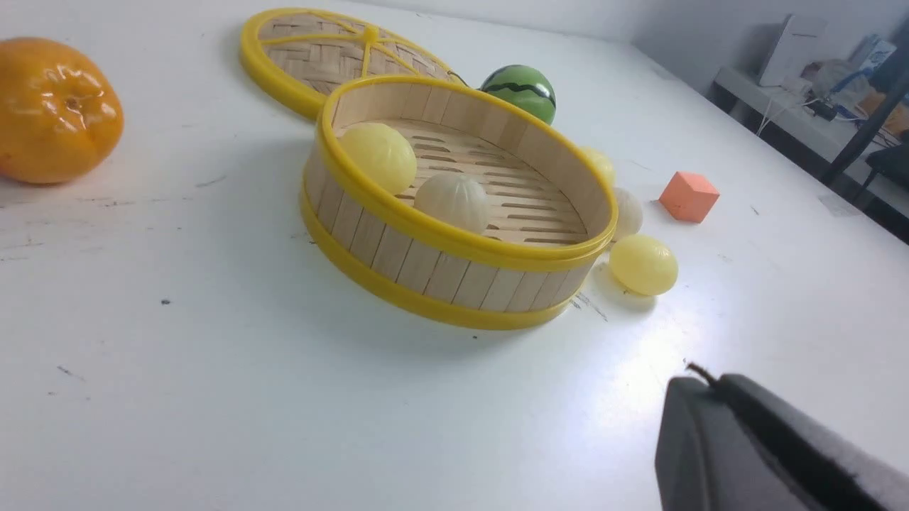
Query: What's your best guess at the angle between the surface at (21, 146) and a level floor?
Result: 89 deg
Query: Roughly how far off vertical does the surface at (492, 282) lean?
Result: 3 deg
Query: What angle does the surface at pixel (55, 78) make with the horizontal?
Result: 49 deg
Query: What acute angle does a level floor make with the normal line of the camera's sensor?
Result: 34 deg
